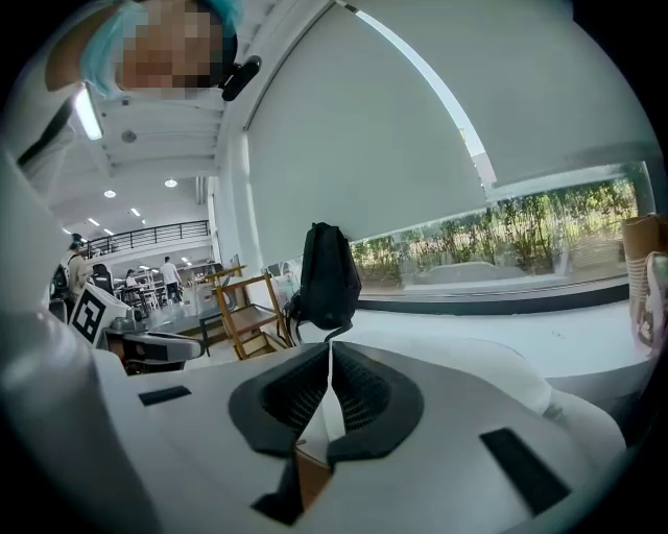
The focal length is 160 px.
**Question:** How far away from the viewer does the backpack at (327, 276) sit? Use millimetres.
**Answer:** I'd estimate 681 mm.

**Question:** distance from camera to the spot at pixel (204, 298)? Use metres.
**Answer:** Roughly 2.050 m.

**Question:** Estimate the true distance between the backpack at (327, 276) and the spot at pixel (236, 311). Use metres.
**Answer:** The distance is about 0.935 m.

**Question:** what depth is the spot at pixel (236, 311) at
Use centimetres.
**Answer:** Estimated at 110.9 cm.

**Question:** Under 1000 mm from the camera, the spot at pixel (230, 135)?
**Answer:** no

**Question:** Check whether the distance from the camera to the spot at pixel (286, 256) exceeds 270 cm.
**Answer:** no

